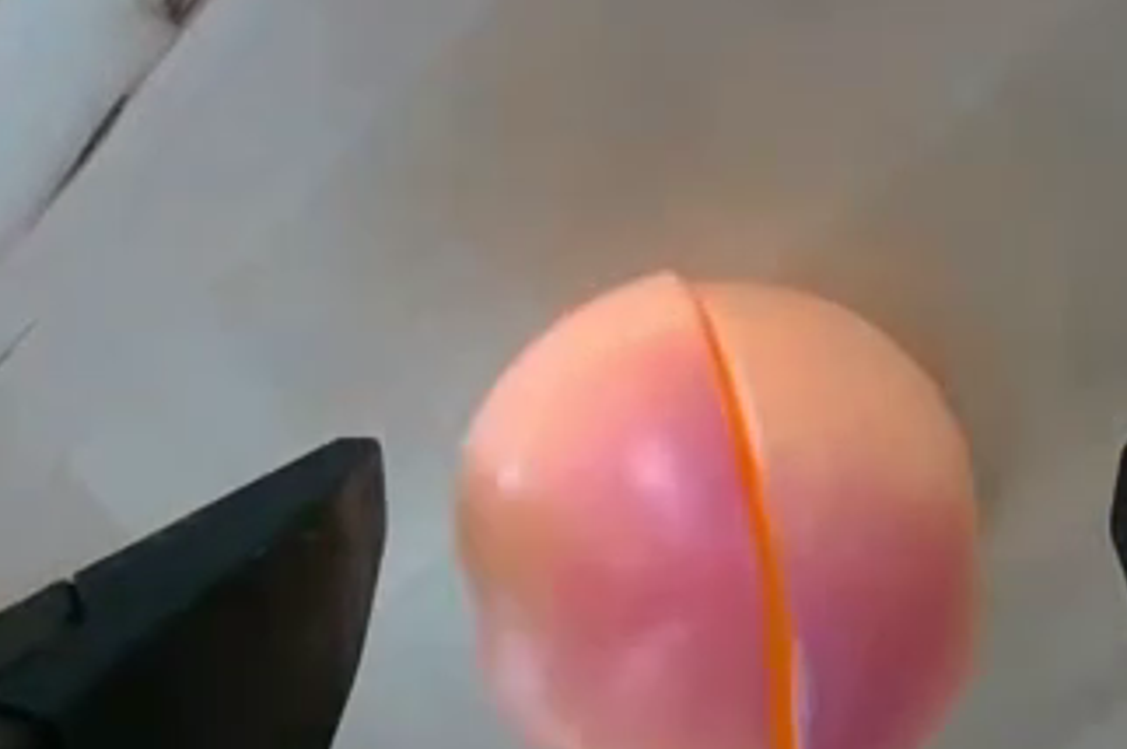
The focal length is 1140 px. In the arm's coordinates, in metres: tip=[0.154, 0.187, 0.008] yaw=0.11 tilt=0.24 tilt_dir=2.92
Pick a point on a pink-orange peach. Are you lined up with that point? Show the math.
Pink-orange peach: pixel (719, 547)
Spot straight below the gripper: (777, 500)
Gap right in the picture: about -0.003 m
Gap up in the picture: about 0.002 m
Picture right, in the arm's axes = (cos(yaw), sin(yaw)) = (cos(0.11), sin(0.11)) = (0.994, 0.110)
Picture up, in the arm's axes = (-sin(yaw), cos(yaw)) = (-0.110, 0.994)
Move = gap right * picture right + gap up * picture up = -0.003 * (0.994, 0.110) + 0.002 * (-0.110, 0.994) = (-0.003, 0.002) m
New position = tip + move = (0.154, 0.187) + (-0.003, 0.002) = (0.151, 0.189) m
Distance to move = sqrt((-0.003)^2 + 0.002^2) = 0.004 m
Lined up (within 0.02 m)? 0.004 < 0.02, so yes
